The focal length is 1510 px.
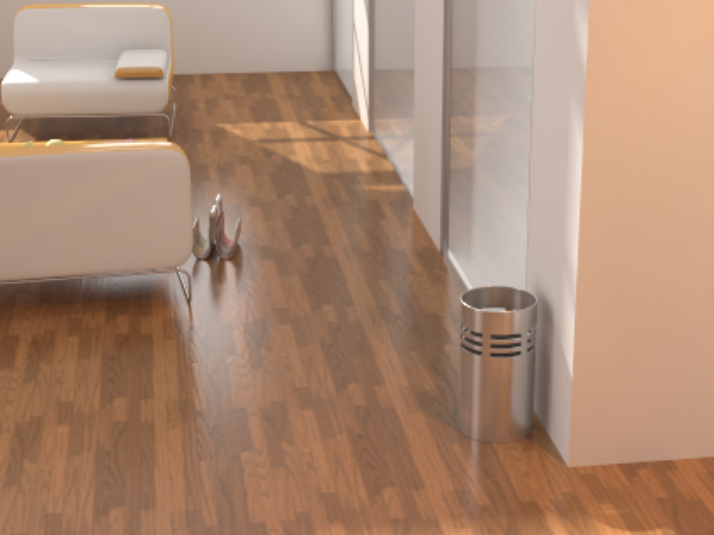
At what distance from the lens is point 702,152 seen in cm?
440

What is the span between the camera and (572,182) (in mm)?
4474

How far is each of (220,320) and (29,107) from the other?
3.04 meters

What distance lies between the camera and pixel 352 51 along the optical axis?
933 centimetres

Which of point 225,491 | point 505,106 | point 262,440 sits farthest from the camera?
point 505,106

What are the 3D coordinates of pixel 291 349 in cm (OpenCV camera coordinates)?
(-24, 30, 562)

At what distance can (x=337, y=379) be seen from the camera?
17.5 feet

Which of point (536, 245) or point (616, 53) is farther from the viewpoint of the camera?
point (536, 245)

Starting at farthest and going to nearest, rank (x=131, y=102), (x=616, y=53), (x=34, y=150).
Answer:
(x=131, y=102) > (x=34, y=150) > (x=616, y=53)

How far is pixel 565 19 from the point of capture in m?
4.46

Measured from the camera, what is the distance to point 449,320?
589 cm

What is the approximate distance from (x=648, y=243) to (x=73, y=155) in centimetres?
235

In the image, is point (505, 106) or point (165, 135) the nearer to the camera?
point (505, 106)

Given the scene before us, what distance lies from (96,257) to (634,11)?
254 cm

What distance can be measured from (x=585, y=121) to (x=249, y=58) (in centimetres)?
631

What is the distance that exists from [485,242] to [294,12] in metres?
4.88

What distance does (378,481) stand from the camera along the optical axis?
4599 mm

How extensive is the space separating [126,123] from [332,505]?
498 cm

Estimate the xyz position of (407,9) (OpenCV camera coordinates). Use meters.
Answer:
(0.25, -1.27, 7.37)

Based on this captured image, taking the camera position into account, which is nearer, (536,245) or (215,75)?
(536,245)

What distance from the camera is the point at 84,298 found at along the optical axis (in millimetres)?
6148

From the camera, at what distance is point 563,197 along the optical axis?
4.58 metres

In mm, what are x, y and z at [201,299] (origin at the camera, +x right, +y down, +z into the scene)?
(-625, 129, 6123)
